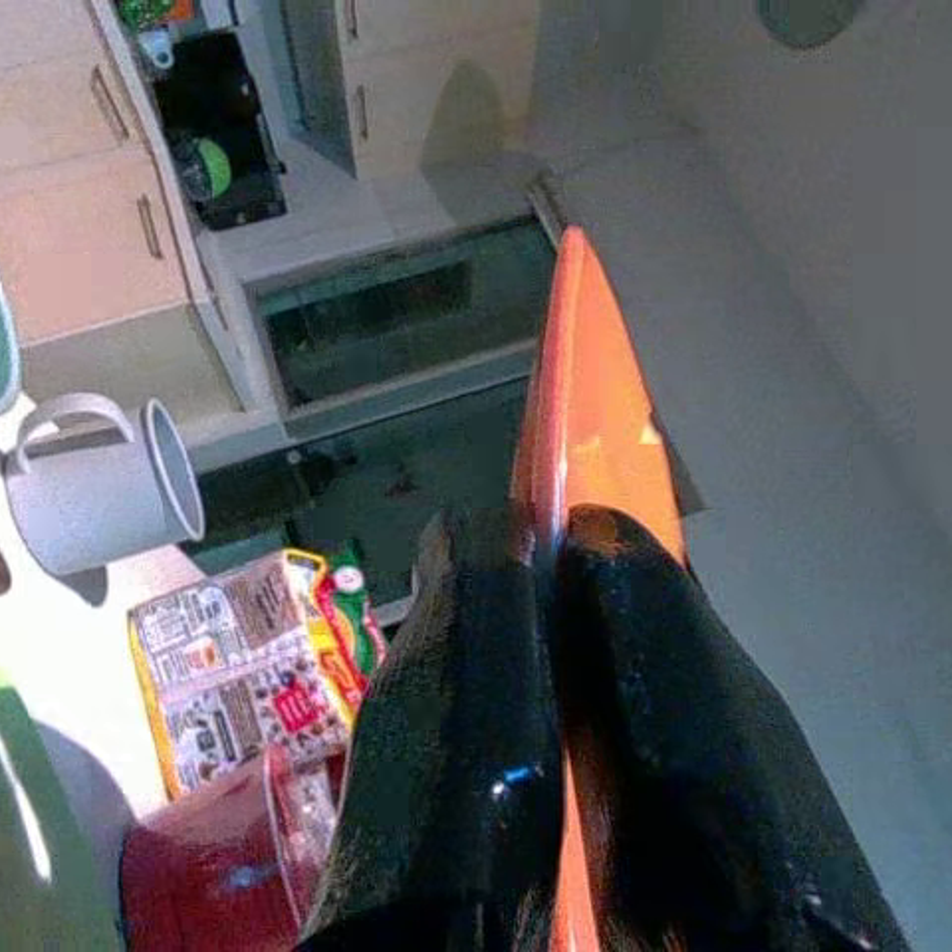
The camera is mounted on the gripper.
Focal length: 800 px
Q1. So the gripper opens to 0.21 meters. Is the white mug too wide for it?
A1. Nope.

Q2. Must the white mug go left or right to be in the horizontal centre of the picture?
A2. Right.

